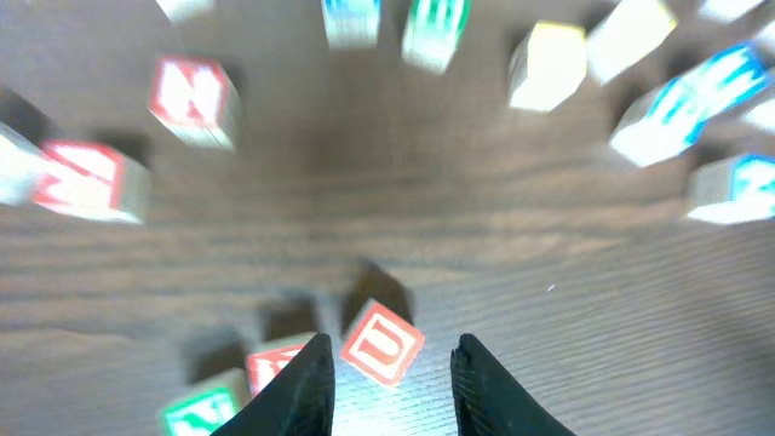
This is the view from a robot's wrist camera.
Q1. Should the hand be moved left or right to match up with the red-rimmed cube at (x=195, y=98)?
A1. Left

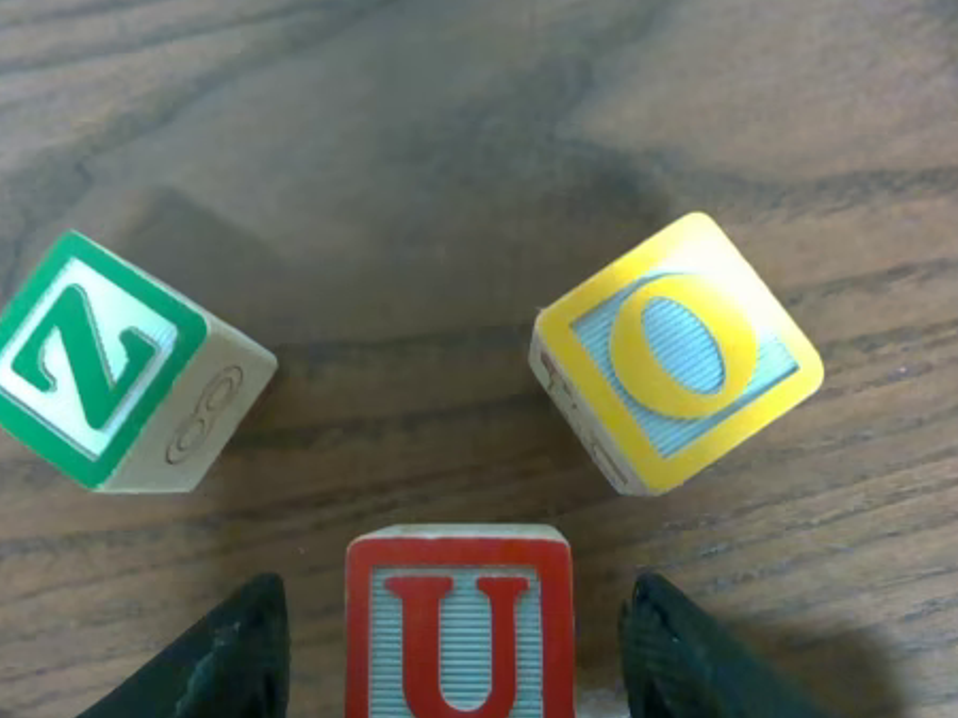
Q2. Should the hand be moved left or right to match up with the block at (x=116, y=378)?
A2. Left

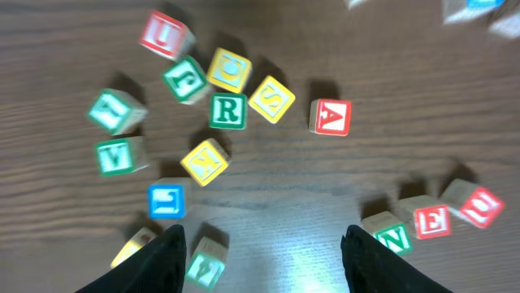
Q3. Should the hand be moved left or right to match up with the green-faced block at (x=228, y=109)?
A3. Left

